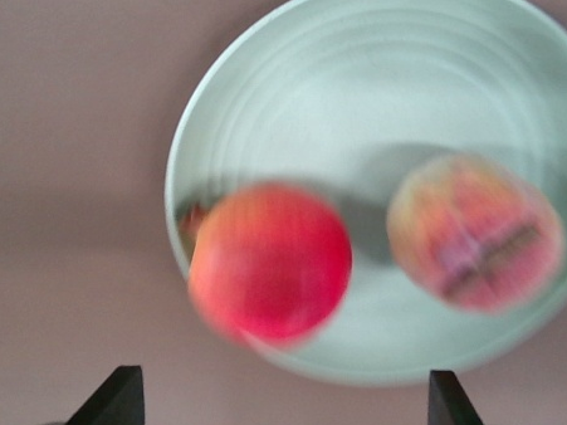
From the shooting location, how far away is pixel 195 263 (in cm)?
22.4

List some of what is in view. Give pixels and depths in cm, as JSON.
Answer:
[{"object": "green plate", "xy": [394, 52], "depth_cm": 23.0}]

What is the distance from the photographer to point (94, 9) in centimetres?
23.1

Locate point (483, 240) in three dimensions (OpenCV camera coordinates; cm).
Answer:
(8.7, 1.2, 20.5)

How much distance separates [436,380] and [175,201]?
156 mm

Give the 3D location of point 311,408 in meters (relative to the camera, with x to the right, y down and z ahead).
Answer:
(0.020, 0.137, 0.342)

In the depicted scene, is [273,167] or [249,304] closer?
[249,304]

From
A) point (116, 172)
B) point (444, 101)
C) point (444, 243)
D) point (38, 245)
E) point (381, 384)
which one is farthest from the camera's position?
point (381, 384)

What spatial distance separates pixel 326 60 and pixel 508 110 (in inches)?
3.81

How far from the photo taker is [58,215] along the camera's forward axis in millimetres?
281

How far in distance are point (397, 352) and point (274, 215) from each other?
13.8 centimetres

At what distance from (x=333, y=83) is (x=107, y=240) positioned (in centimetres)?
15.6

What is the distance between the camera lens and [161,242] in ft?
0.939

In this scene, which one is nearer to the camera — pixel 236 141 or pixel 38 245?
pixel 236 141

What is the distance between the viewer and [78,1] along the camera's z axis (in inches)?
9.06

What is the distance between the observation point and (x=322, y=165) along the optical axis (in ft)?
0.847

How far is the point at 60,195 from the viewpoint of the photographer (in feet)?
0.903

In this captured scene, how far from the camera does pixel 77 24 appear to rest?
0.235m
